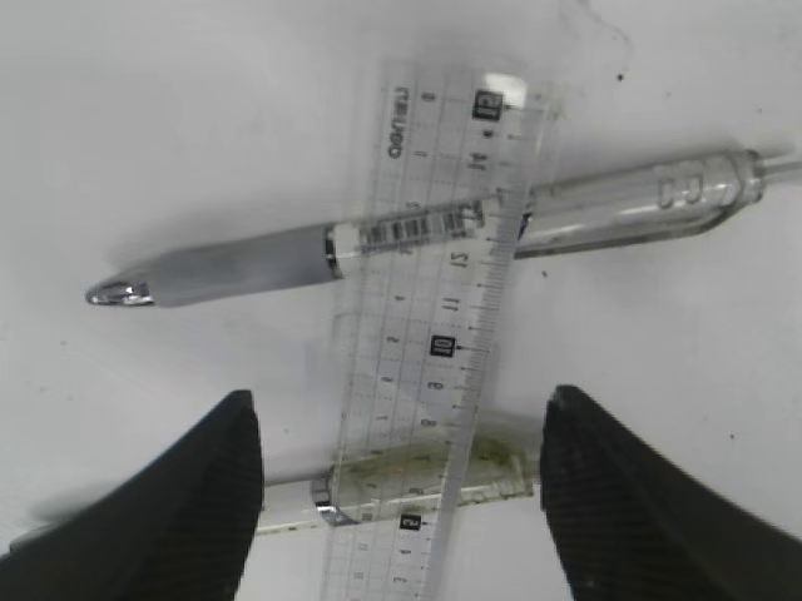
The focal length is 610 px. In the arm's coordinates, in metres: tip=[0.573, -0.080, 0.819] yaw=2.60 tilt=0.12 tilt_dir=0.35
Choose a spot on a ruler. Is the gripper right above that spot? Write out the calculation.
Ruler: at (460, 130)
Where the gripper would land: (401, 357)
Error right in the image ~ 0.011 m
Error up in the image ~ 0.048 m
Image right, in the arm's axes = (cos(yaw), sin(yaw)) = (cos(2.60), sin(2.60)) = (-0.857, 0.516)
Image up, in the arm's axes = (-sin(yaw), cos(yaw)) = (-0.516, -0.857)
Move = error right * image right + error up * image up = 0.011 * (-0.857, 0.516) + 0.048 * (-0.516, -0.857) = (-0.034, -0.035) m
Target = tip + move = (0.573, -0.080) + (-0.034, -0.035) = (0.539, -0.115) m
Length of the move = sqrt((-0.034)**2 + (-0.035)**2) = 0.049 m
Lined up (within 0.02 m)? 0.049 >= 0.02, so no
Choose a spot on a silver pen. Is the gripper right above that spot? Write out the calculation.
Silver pen: at (667, 200)
Where the gripper would land: (401, 357)
Error right in the image ~ 0.051 m
Error up in the image ~ 0.036 m
Image right, in the arm's axes = (cos(yaw), sin(yaw)) = (cos(2.60), sin(2.60)) = (-0.857, 0.516)
Image up, in the arm's axes = (-sin(yaw), cos(yaw)) = (-0.516, -0.857)
Move = error right * image right + error up * image up = 0.051 * (-0.857, 0.516) + 0.036 * (-0.516, -0.857) = (-0.062, -0.005) m
Target = tip + move = (0.573, -0.080) + (-0.062, -0.005) = (0.511, -0.085) m
Length of the move = sqrt((-0.062)**2 + (-0.005)**2) = 0.062 m
Lined up (within 0.02 m)? 0.062 >= 0.02, so no
